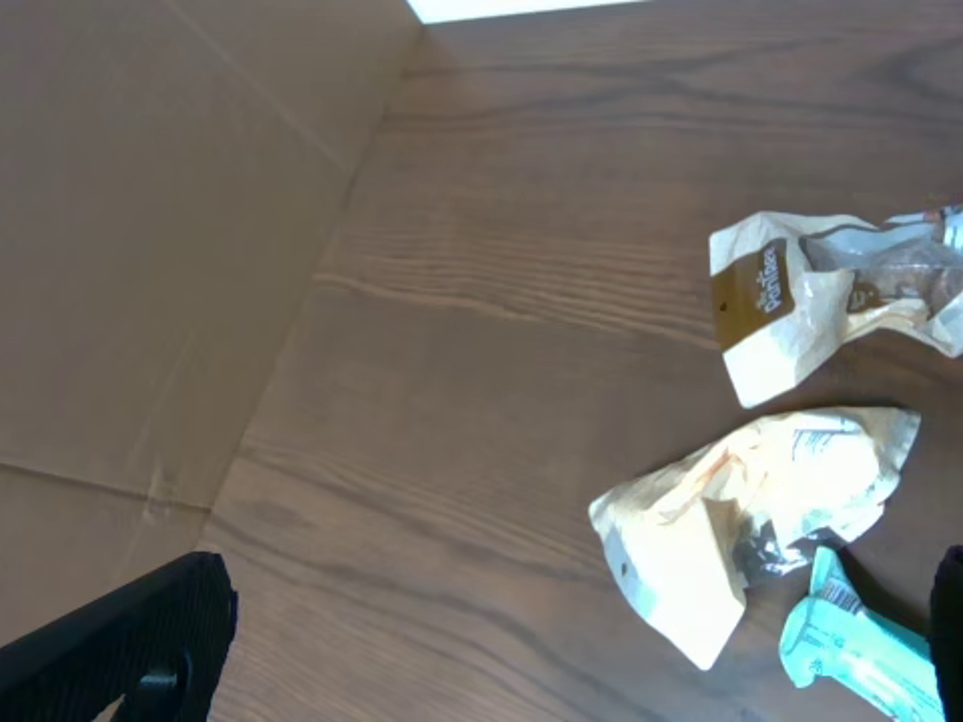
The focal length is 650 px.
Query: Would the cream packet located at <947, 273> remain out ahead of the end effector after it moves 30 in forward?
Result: no
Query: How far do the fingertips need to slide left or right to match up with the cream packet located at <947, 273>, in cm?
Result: right: 24.4 cm
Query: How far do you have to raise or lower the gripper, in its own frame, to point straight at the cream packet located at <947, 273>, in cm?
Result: down: 5.1 cm
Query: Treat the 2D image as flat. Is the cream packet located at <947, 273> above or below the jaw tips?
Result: above
